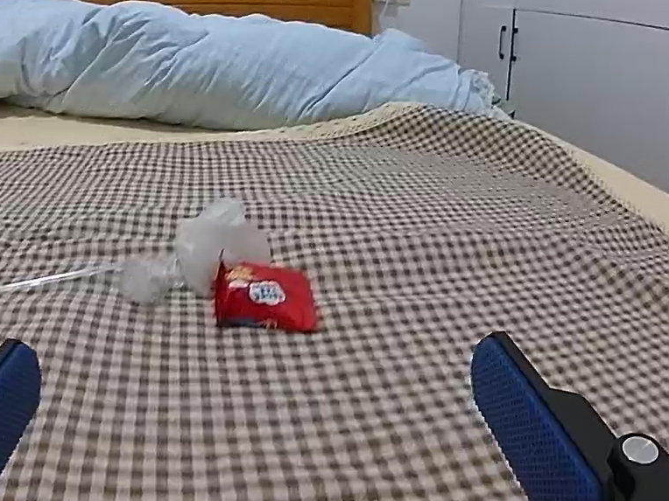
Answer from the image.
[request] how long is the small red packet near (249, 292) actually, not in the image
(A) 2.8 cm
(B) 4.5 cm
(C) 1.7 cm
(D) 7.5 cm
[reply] D
